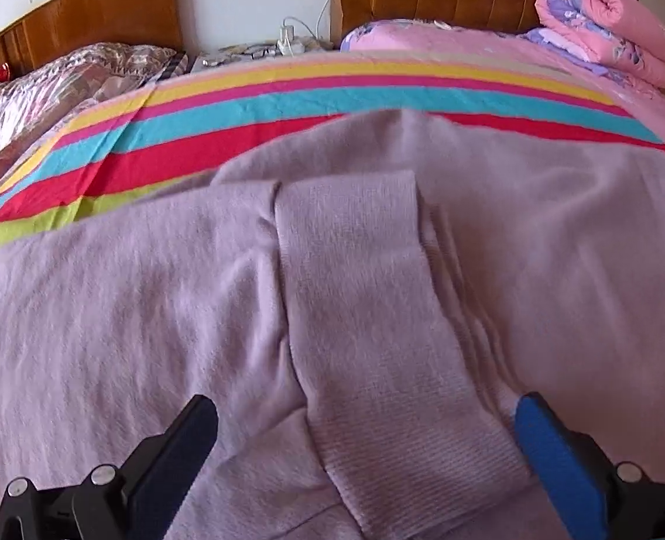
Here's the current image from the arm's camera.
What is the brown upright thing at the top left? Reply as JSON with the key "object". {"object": "headboard"}
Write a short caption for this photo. A gripper reaches toward a mauve garment lying on a colorful bed.
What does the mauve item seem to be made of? Soft knit fabric
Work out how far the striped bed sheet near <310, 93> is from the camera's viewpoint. Around 32.9 cm.
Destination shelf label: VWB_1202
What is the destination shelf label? VWB_1202
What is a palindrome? A palindrome is a word or phrase that reads the same forwards and backwards, such as "level".
